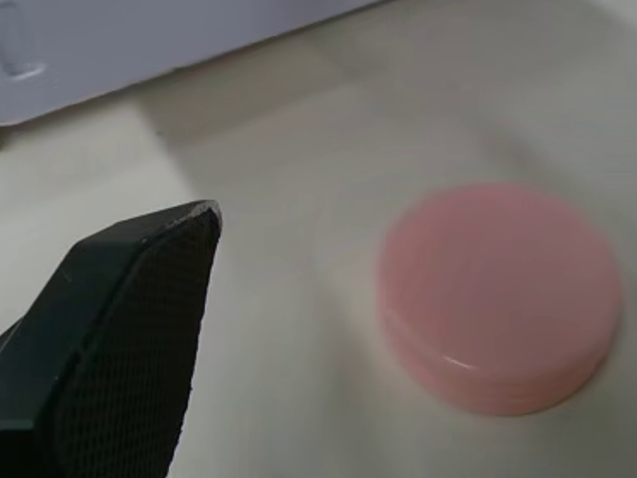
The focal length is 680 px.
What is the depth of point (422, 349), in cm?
13.8
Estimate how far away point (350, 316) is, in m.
0.16
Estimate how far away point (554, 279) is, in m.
0.15
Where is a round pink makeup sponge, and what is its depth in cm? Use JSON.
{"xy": [497, 279], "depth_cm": 14.8}
